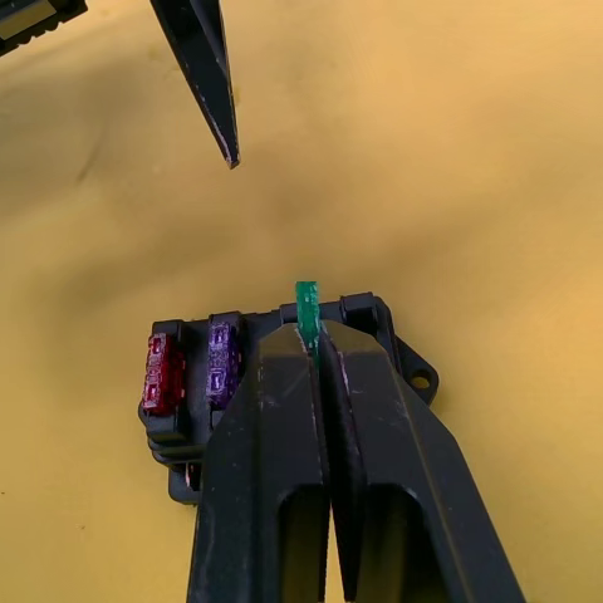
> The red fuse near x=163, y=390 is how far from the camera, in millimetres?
The red fuse near x=163, y=390 sits about 121 millimetres away.
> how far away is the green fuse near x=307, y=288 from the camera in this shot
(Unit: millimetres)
It's about 107 millimetres away.
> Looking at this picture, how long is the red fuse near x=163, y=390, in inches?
It comes to about 0.8 inches.
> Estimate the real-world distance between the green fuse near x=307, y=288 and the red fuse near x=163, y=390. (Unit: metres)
roughly 0.044 metres
